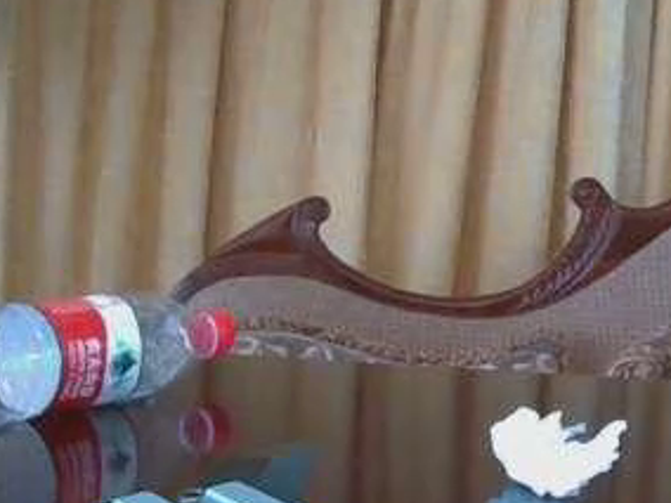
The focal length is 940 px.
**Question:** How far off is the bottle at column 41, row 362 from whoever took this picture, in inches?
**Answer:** Approximately 20.6 in

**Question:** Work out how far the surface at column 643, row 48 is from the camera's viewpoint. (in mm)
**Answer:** Approximately 2334 mm

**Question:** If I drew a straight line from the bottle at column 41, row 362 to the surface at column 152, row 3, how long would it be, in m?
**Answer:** Approximately 2.035 m

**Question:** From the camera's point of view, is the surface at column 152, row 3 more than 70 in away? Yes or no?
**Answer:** Yes

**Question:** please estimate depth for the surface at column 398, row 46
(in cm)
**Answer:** Approximately 239.3 cm

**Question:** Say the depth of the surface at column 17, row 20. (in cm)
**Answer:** Approximately 244.2 cm

